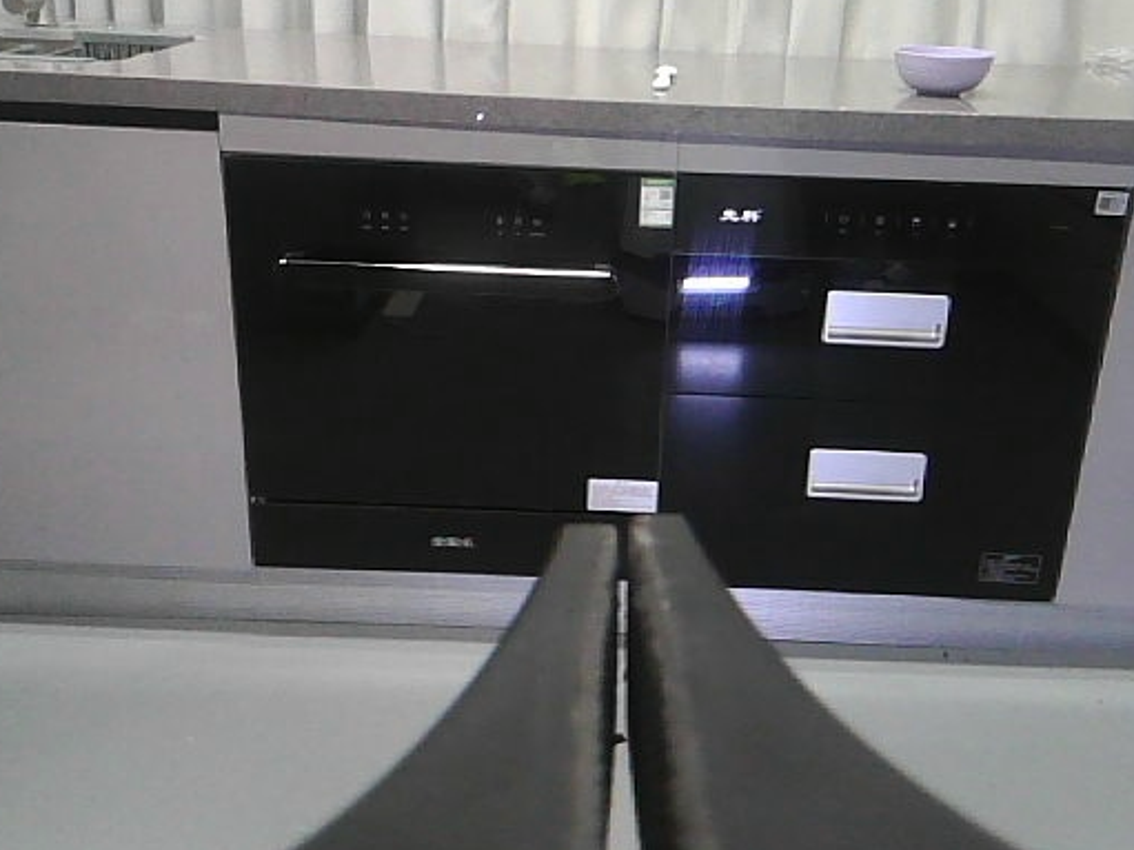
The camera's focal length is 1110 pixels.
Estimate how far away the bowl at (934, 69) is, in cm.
141.5
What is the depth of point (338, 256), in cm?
146.3
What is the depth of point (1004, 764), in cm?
145.3
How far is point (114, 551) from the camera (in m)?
1.597
